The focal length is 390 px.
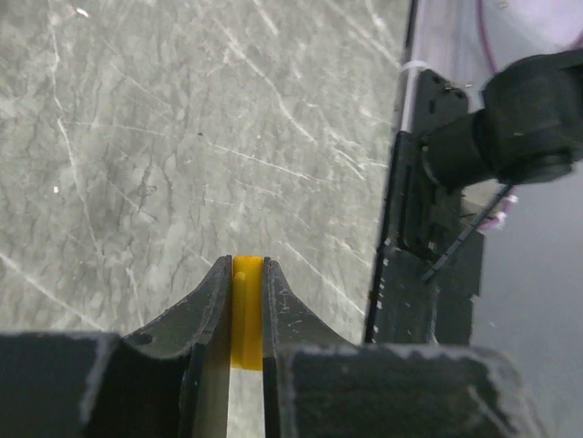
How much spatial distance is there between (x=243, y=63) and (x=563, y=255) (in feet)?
1.44

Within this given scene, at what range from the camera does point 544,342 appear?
441 mm

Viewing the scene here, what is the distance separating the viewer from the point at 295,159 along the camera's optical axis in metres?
0.33

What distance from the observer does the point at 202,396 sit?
70 mm

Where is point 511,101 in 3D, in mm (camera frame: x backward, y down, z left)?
(-291, -84, -158)

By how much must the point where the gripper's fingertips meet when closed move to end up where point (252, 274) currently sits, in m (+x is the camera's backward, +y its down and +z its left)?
(0.022, -0.001, -0.003)

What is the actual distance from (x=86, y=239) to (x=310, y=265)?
6.51 inches

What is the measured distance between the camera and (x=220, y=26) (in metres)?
0.32

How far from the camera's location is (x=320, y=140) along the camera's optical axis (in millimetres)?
347

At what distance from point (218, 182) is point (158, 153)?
0.154ft

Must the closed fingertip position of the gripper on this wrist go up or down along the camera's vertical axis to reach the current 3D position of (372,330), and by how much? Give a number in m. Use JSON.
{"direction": "down", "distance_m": 0.075}

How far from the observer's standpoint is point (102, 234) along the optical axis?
0.25m

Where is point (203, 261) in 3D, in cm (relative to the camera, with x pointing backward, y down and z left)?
(-27.5, 3.0, 6.2)

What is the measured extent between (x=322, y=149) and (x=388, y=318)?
15.7cm

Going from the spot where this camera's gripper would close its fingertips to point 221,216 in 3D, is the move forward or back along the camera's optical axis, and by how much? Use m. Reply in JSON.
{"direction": "forward", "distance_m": 0.140}

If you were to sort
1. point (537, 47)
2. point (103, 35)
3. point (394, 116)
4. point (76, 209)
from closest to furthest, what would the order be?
point (76, 209) → point (103, 35) → point (394, 116) → point (537, 47)

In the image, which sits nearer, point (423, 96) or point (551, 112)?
point (551, 112)

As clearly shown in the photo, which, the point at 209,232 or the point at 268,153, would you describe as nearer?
the point at 209,232

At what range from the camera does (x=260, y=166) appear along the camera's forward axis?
313 millimetres

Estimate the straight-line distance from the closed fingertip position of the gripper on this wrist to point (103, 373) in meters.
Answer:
0.11

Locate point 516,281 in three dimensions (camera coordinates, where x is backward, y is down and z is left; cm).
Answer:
(-43.7, 6.7, -24.3)

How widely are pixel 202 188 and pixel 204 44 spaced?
119 mm

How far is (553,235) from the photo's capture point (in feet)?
1.60

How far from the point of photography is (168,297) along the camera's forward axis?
0.26 m

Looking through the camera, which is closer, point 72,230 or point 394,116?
point 72,230

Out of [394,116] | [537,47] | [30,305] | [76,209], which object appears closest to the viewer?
[30,305]
